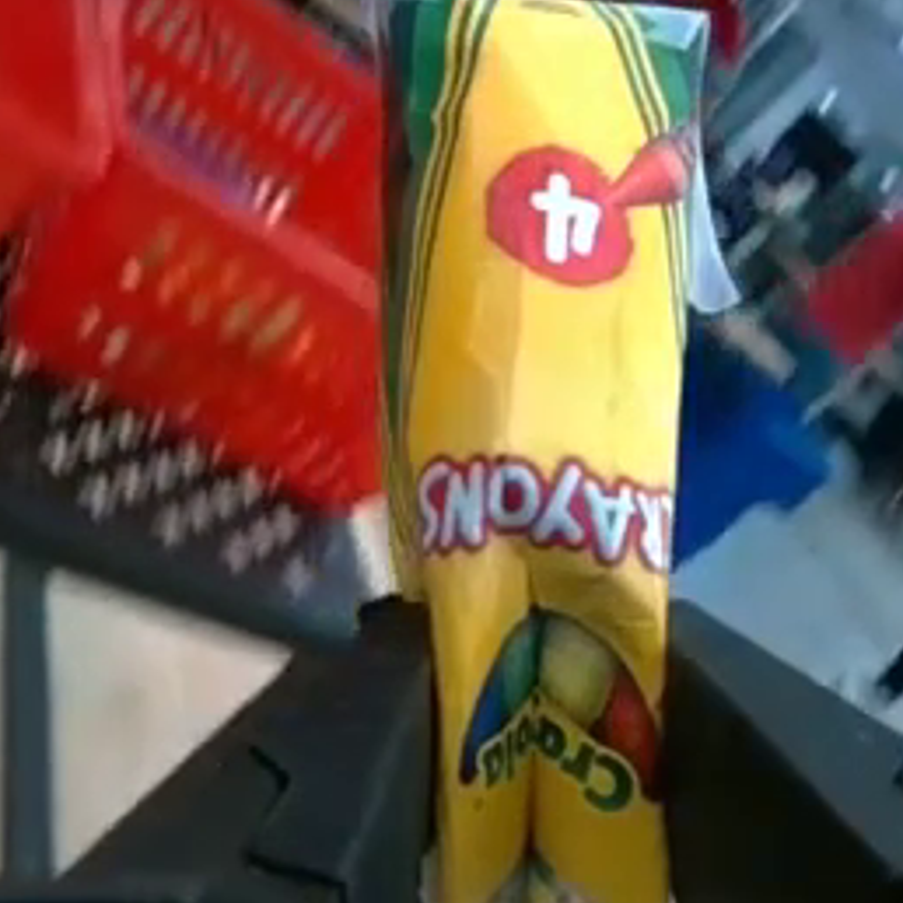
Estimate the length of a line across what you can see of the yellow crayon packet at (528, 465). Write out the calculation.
True size ≈ 2.5 cm
Edge pixels: (383, 465), (677, 465)
Size in pixels = 677 − 383 = 294 px
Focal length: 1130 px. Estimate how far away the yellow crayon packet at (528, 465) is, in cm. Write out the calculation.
Distance = focal length × true size ÷ size in pixels = 1130 × 2.5 ÷ 294 = 9.6 cm
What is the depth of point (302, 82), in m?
0.334
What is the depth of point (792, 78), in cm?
489.6
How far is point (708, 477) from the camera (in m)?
3.327
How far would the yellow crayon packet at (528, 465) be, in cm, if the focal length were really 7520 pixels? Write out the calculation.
Distance = focal length × true size ÷ size in pixels = 7520 × 2.5 ÷ 294 = 63.9 cm
